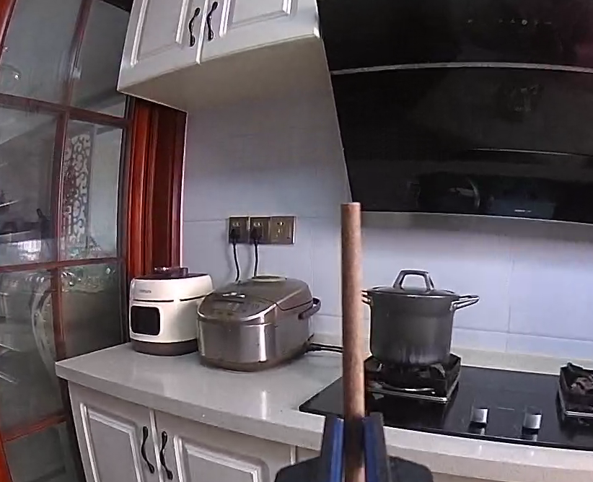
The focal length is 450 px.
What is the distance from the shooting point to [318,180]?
1.412 metres

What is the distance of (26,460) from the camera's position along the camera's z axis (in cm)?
113.9

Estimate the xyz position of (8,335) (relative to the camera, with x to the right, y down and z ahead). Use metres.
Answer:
(-0.903, 0.242, 1.149)

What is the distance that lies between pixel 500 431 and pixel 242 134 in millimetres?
1258

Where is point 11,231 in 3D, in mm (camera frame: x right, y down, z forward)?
(-882, -67, 1174)

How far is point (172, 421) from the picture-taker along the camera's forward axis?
36.87 inches

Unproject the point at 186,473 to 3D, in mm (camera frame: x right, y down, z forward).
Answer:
(-276, 534, 927)

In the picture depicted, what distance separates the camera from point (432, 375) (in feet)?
2.884

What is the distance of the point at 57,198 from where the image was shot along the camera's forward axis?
52.50 inches

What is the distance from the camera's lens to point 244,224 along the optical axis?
5.044ft

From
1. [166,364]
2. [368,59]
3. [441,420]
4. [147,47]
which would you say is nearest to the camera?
[441,420]

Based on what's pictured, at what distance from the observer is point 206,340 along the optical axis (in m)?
1.134

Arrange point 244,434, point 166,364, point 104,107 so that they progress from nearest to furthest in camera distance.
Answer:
point 244,434, point 166,364, point 104,107

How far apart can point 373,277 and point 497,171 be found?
50.0 centimetres

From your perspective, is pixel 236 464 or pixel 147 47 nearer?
pixel 236 464

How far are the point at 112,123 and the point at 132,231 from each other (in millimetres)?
416

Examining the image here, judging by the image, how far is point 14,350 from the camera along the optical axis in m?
1.169

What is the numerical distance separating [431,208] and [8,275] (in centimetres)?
125.0

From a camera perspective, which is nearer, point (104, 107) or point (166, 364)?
point (166, 364)

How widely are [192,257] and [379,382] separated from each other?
96.1 cm

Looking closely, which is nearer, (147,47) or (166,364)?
(166,364)

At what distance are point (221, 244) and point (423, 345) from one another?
2.946 ft

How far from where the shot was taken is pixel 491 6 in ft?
2.675
